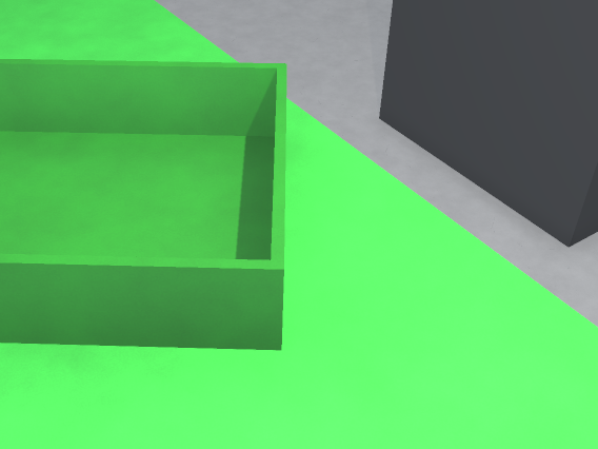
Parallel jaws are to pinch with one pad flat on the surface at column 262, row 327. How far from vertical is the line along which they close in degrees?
90
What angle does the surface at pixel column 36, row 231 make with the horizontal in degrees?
0
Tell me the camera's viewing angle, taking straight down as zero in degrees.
51
